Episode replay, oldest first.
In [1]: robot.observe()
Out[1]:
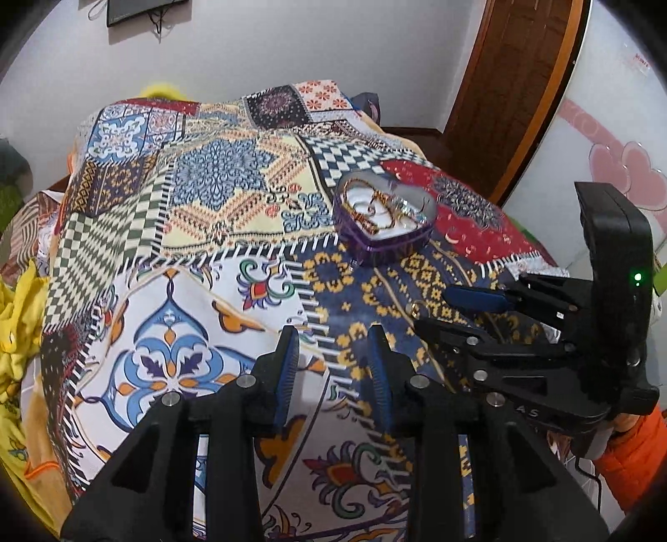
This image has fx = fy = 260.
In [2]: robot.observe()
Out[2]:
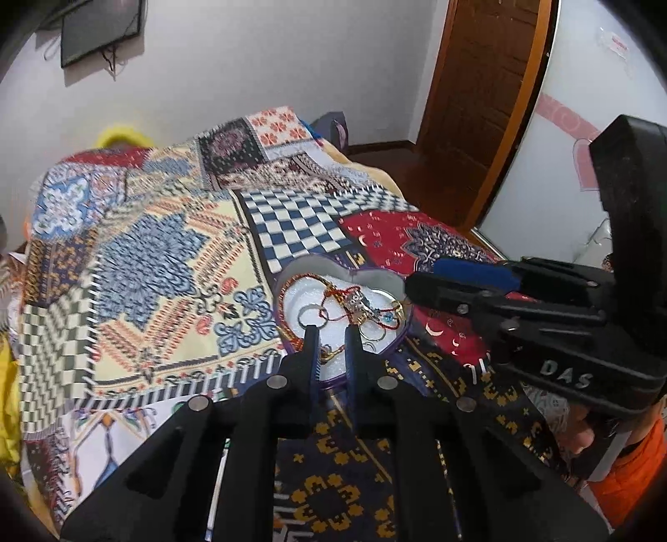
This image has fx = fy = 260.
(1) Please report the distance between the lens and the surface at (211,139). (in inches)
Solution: 21.1 in.
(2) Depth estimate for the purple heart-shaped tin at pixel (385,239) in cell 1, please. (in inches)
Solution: 7.7 in.
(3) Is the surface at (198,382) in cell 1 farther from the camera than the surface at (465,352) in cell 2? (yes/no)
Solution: No.
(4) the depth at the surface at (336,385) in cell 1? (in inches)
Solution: 5.8 in.
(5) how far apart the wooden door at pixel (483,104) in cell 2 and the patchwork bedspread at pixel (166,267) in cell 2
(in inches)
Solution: 74.1 in.
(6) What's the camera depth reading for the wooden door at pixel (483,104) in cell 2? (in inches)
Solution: 48.2 in.
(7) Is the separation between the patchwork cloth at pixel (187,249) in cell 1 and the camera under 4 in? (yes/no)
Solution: No.
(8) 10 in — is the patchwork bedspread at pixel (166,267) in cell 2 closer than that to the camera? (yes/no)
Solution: Yes.
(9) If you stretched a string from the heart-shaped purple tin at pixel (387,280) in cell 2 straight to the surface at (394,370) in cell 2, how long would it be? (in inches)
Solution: 2.6 in.
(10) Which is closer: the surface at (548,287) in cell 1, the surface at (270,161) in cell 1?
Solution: The surface at (548,287) in cell 1.
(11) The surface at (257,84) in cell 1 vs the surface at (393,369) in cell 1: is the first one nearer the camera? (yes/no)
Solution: No.
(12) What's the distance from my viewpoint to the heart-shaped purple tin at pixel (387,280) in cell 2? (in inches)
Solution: 7.5 in.
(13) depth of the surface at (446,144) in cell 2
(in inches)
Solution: 64.7 in.
